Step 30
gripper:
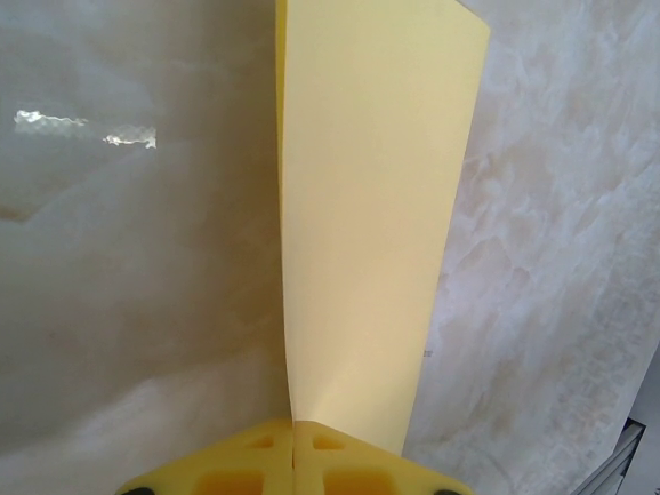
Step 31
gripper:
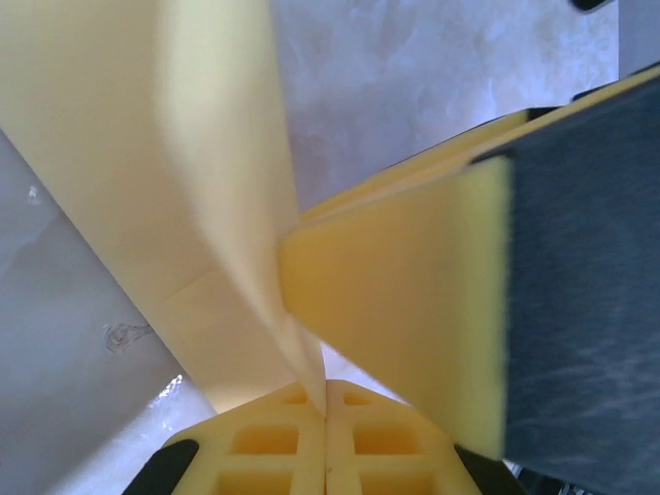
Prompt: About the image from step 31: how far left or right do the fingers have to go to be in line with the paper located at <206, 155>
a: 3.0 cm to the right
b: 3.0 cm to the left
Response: b

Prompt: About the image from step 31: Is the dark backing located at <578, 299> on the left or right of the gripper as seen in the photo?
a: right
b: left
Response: a

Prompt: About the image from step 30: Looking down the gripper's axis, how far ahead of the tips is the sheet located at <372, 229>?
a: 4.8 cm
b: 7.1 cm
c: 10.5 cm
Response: a

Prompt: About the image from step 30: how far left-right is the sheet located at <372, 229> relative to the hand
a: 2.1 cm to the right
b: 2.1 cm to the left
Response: a

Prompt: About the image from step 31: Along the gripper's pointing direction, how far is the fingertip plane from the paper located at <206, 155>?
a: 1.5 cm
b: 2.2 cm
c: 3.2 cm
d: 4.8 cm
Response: c

